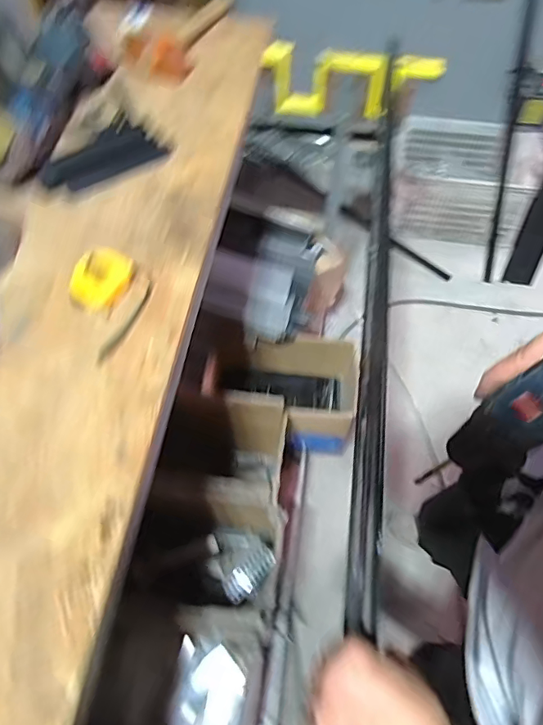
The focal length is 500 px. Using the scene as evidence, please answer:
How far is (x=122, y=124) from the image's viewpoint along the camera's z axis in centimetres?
80.9

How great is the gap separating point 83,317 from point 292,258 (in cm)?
72.7

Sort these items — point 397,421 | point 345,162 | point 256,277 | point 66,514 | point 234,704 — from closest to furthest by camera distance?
point 66,514, point 234,704, point 256,277, point 397,421, point 345,162

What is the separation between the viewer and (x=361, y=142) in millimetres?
2152

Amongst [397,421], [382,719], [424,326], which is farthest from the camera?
[424,326]

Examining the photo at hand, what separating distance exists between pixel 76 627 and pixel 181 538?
0.65 metres

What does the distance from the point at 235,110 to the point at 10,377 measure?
0.69m

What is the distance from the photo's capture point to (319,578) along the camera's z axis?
130.9 cm

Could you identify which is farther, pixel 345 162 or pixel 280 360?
pixel 345 162

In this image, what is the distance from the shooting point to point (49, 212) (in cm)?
71.6

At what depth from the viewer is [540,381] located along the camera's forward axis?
0.32 m

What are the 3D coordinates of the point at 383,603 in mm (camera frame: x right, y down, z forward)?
(281, 601, 1253)

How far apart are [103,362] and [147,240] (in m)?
0.20

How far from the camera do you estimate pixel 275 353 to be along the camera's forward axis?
1.26m

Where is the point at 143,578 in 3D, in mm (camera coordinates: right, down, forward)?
(-260, 440, 1020)

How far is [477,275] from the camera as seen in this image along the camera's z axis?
6.279 feet

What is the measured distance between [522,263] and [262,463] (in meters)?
1.40

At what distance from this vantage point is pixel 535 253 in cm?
198.8

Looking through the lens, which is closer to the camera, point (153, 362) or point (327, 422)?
point (153, 362)

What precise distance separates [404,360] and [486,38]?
1.12m

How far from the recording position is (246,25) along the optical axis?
1.03m

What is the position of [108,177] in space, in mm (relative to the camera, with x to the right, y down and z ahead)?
(-247, -280, 760)

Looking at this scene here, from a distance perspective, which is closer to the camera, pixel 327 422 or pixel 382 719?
pixel 382 719
